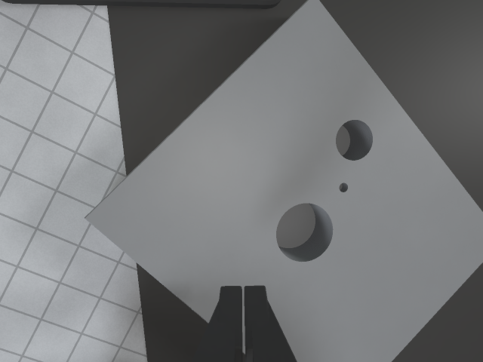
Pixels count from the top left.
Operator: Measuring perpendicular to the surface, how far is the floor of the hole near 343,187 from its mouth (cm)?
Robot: 0.6 centimetres
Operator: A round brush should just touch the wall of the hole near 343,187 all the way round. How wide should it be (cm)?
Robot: 0.5 centimetres
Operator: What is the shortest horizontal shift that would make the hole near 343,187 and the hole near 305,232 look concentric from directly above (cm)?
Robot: 3.2 centimetres
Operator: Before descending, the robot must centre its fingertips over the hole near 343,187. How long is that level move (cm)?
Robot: 7.3 centimetres
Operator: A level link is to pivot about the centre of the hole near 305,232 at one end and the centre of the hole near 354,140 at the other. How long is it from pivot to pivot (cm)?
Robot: 5.5 centimetres
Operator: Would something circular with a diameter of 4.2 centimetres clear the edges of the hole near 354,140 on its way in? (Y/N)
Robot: N
